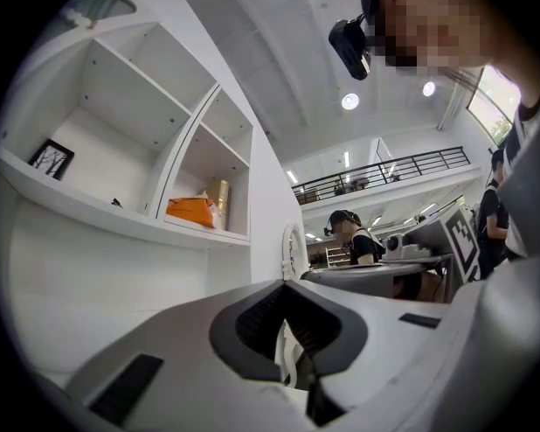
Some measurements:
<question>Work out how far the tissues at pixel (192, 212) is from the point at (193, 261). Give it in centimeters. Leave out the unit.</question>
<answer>26.6</answer>
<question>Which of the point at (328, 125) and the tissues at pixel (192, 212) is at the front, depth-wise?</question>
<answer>tissues at pixel (192, 212)</answer>
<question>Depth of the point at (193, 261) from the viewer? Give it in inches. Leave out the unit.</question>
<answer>17.6</answer>
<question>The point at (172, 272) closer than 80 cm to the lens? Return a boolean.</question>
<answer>True</answer>
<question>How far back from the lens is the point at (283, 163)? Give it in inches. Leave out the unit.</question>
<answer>174.4</answer>
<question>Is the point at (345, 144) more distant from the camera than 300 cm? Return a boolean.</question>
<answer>True</answer>
